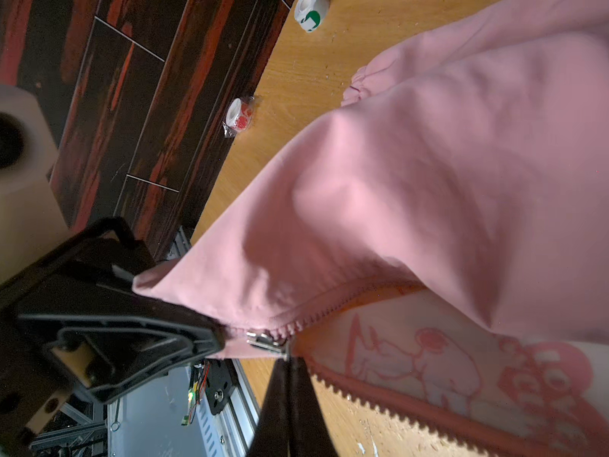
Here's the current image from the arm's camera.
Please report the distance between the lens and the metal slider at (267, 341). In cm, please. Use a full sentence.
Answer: The picture puts the metal slider at (267, 341) at a depth of 10.0 cm.
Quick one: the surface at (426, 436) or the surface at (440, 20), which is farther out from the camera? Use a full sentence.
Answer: Between the surface at (440, 20) and the surface at (426, 436), the greater distance from the camera belongs to the surface at (440, 20).
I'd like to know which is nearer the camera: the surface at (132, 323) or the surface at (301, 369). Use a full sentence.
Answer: The surface at (132, 323) and the surface at (301, 369) differ in depth, and the closer of them is the surface at (301, 369).
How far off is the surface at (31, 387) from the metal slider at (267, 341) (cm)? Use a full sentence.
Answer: The distance separating the metal slider at (267, 341) and the surface at (31, 387) is roughly 11.0 cm.
